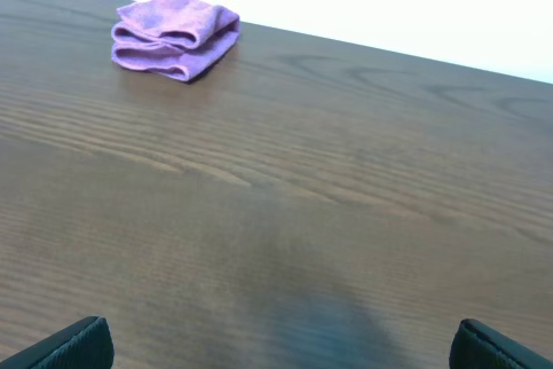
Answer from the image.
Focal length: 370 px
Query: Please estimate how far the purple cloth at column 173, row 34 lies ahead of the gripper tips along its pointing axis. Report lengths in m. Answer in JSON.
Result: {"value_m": 0.375}
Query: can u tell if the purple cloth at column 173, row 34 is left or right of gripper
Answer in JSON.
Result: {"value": "left"}
